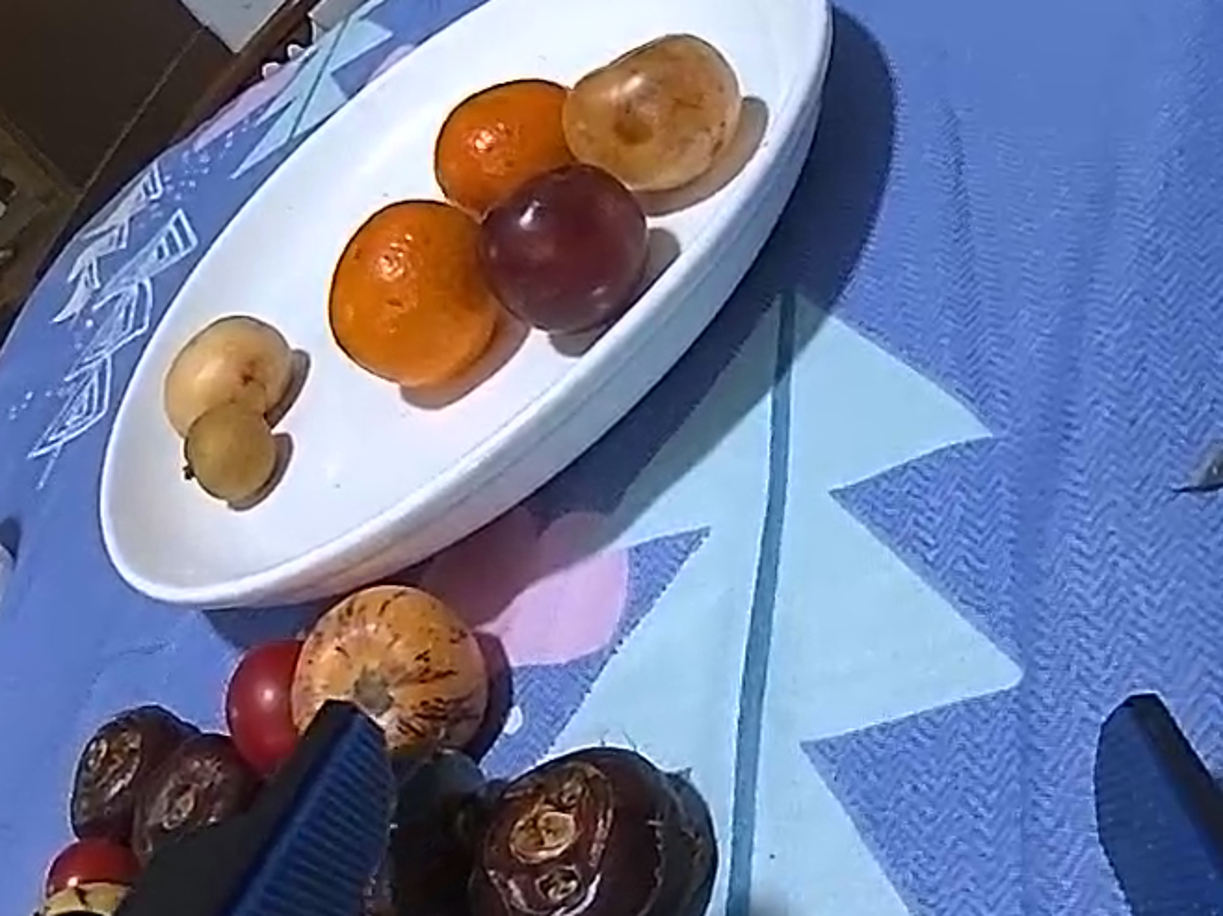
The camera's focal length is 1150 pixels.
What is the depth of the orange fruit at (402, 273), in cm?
28.8
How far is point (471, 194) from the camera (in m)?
0.296
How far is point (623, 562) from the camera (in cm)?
23.1
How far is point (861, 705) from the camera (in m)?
0.183
